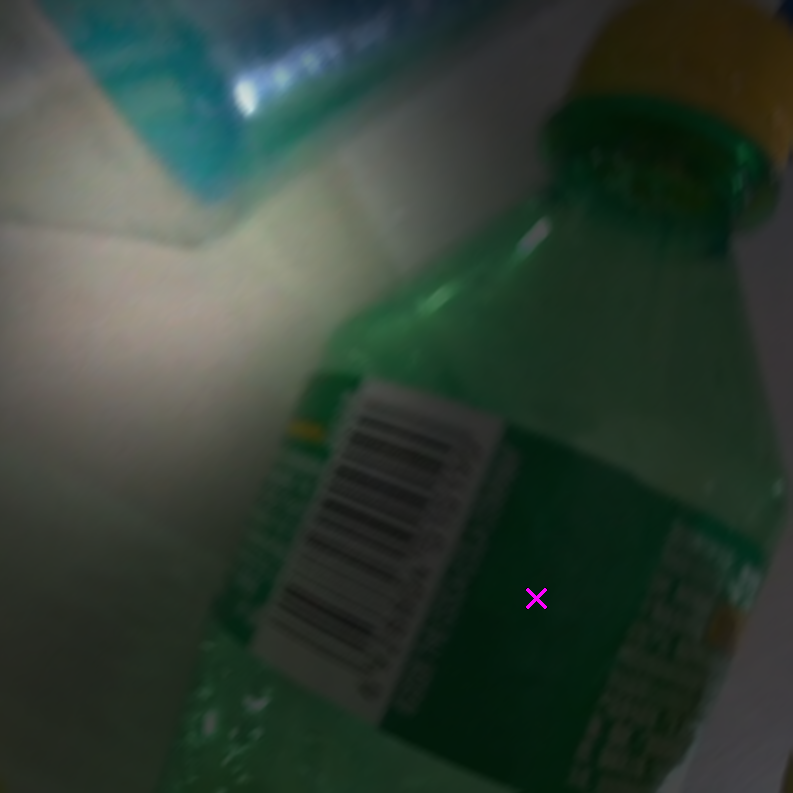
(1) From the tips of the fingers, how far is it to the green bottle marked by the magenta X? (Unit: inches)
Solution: roughly 1.3 inches
